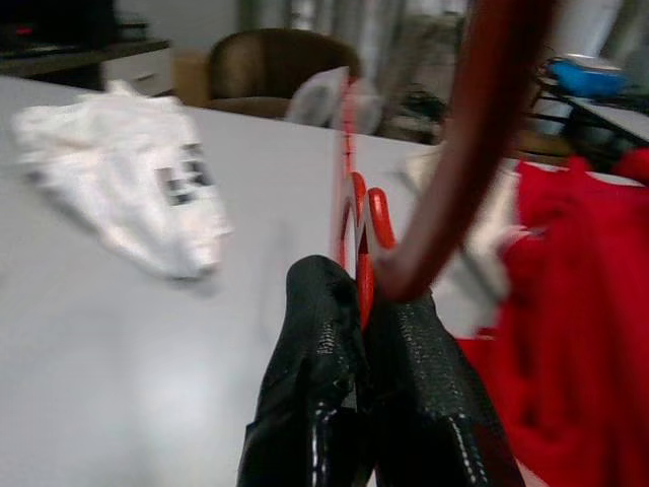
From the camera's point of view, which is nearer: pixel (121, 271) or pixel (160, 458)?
Pixel (160, 458).
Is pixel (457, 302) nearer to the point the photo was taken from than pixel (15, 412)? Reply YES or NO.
NO.
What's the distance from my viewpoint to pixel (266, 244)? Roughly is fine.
37 cm.
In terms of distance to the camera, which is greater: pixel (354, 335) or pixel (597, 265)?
Pixel (597, 265).
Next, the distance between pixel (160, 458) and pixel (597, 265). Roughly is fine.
26 cm.
